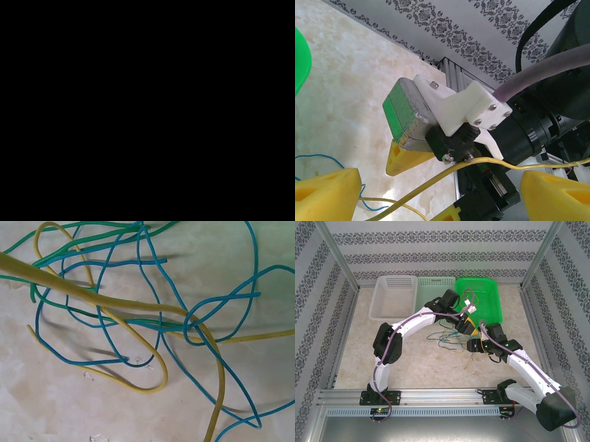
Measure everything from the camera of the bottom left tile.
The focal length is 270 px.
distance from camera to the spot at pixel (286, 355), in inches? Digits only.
6.9
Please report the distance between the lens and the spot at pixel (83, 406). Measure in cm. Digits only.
23.0
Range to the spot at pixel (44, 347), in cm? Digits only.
25.7
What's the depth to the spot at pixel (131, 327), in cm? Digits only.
22.4
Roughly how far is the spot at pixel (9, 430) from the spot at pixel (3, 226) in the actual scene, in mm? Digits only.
214
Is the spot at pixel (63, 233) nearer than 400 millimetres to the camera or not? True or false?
true
